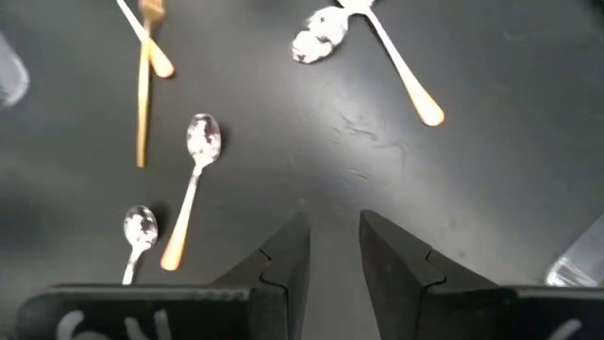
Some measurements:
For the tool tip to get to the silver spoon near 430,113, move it five inches to the right, zero inches up and nine inches forward.
